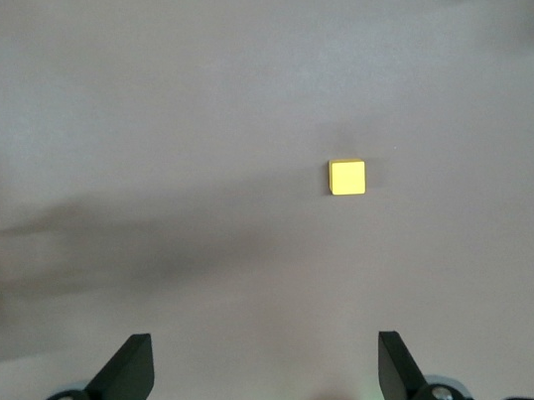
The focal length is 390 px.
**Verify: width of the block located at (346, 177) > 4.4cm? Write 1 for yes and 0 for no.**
1

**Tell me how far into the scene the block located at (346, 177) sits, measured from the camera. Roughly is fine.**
59cm

